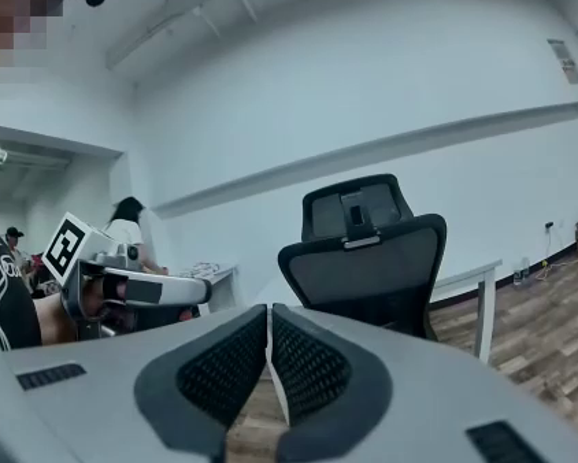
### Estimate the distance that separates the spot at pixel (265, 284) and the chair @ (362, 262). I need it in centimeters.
135.1 centimeters

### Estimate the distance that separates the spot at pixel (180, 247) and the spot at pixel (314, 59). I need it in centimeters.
212.9 centimeters

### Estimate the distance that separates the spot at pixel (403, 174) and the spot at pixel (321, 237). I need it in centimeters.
118.3 centimeters

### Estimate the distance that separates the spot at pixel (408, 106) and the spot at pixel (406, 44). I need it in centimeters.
56.6 centimeters

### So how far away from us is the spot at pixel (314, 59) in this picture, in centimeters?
130.4 centimeters

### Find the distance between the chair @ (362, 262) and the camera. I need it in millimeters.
574 millimeters

